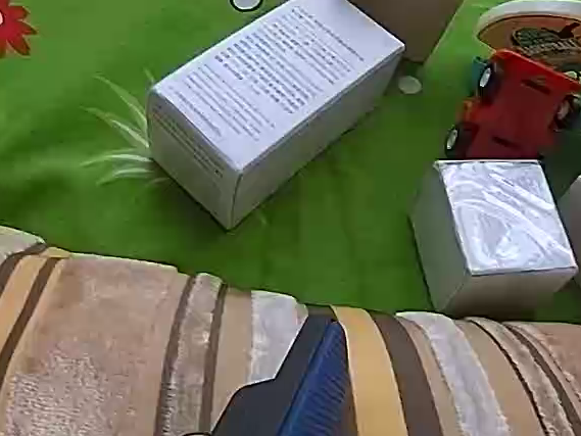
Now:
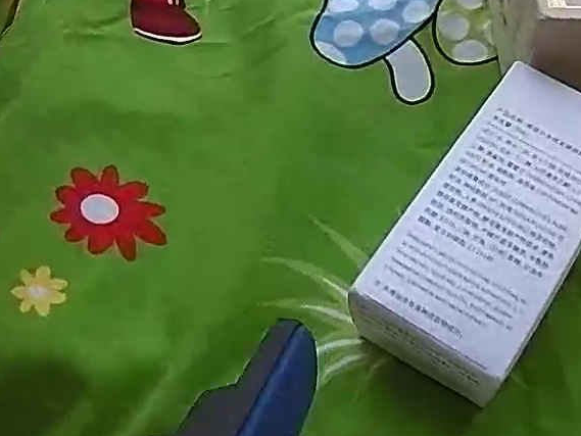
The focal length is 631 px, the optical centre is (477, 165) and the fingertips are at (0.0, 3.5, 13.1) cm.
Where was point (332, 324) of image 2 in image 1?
[132, 142]
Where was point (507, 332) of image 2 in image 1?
[254, 141]
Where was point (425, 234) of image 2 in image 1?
[216, 66]
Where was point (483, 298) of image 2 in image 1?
[243, 116]
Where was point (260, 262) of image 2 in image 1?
[92, 78]
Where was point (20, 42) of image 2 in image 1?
out of view
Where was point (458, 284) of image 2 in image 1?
[229, 103]
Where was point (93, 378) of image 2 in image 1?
out of view
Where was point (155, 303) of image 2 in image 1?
[6, 92]
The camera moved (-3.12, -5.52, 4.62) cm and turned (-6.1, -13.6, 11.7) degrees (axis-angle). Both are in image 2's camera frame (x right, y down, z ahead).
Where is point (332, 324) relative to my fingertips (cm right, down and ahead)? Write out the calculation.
Same point in image 1: (132, 142)
Lens distortion: large, but it has little effect on this depth
Without the rotation = (132, 142) rotated by (6.1, 13.6, -11.7) degrees = (301, 130)
Shift in y = 130 - 324 = -194 px
Pixels from centre = 130 - 165 = -35 px
Depth = (focal length * move down - pixels from centre * move ahead) / shift = (631 * (-5.52) - (-35) * 4.62) / (-194) = (-3483.12 - (-161.7)) / (-194) = -3321.42 / (-194) = 17.1 cm
Right of the camera ~ -4.1 cm
Down from the camera ~ 4.5 cm
From the fingertips = (right, down, depth) - fingertips = (-4.1, 4.5, 17.1) - (0.0, 3.5, 13.1) = (-4.1, 1.0, 4.0) cm
Would closing now pinch that exact spot? no
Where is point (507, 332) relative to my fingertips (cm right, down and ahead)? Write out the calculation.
Same point in image 1: (254, 141)
Lens distortion: small
Without the rotation = (254, 141) rotated by (6.1, 13.6, -11.7) degrees = (404, 105)
Shift in y = 105 - 332 = -227 px
Pixels from centre = 105 - 165 = -60 px
Depth = (focal length * move down - pixels from centre * move ahead) / shift = (631 * (-5.52) - (-60) * 4.62) / (-227) = (-3483.12 - (-277.2)) / (-227) = -3205.92 / (-227) = 14.1 cm
Right of the camera = (x - centre x) * depth / focal length = (507 - 477) * 14.1 / 631 = 0.7 cm
Down from the camera = (y - centre y) * depth / focal length = (332 - 165) * 14.1 / 631 = 3.7 cm
From the fingertips = (right, down, depth) - fingertips = (0.7, 3.7, 14.1) - (0.0, 3.5, 13.1) = (0.7, 0.2, 1.0) cm
Would closing now pinch that exact spot? maybe
